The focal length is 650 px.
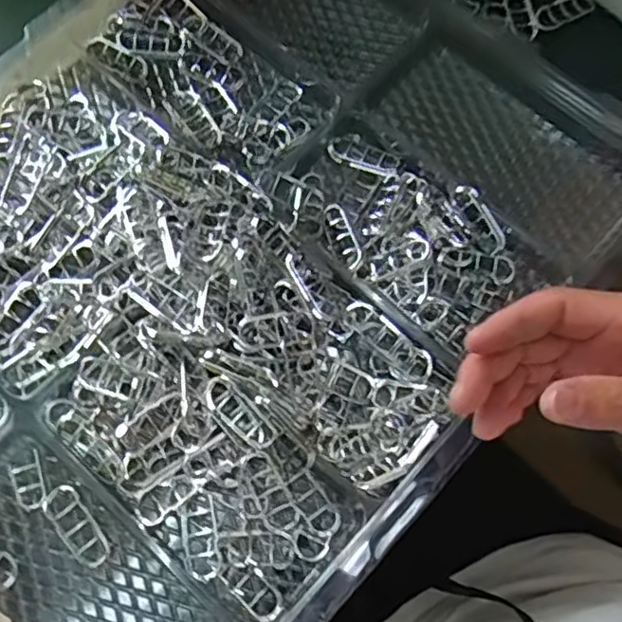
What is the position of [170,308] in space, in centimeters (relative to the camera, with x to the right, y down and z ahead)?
(-8.9, -0.1, 40.6)

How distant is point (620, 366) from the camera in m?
0.328

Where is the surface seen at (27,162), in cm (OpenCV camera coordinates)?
(-19.4, -10.2, 43.7)

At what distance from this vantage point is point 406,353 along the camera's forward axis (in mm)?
428

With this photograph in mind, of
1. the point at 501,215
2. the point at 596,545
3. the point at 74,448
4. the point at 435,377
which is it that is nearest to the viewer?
the point at 74,448

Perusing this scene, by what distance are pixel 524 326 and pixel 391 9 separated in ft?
1.056

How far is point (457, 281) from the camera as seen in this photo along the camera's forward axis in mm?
456

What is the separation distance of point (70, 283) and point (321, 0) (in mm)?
306

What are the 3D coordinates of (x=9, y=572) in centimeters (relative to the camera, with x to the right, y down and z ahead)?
(-18.0, 15.6, 36.4)

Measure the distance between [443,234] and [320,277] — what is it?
9.2 centimetres

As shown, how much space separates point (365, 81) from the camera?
1.684 feet

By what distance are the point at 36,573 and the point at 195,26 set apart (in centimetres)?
40.8

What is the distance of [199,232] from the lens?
1.368 feet

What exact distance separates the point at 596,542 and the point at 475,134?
0.335 metres

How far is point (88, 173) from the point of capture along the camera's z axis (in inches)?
17.49

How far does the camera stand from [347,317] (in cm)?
43.5

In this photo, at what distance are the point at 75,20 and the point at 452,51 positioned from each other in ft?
0.946

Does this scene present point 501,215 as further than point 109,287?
Yes

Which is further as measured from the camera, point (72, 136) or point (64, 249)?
point (72, 136)

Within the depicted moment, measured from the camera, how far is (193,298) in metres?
0.400

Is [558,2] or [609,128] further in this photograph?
[558,2]

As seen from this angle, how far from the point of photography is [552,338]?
332 millimetres

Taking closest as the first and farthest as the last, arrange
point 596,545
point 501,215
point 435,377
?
1. point 435,377
2. point 501,215
3. point 596,545
